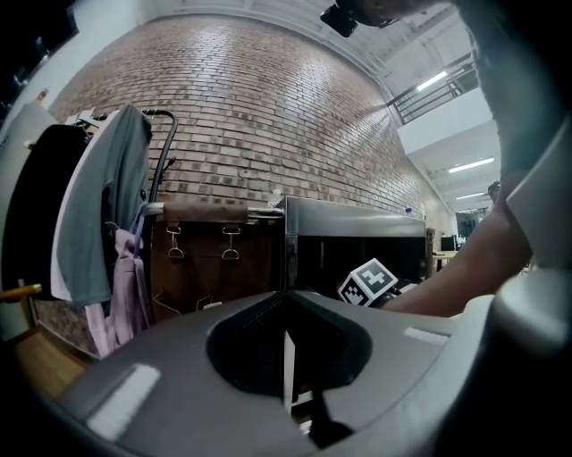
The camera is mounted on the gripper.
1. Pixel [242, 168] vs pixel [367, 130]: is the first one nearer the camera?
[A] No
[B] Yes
B
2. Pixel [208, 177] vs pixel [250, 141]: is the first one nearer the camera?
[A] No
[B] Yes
B
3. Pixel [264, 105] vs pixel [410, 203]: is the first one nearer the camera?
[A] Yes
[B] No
A
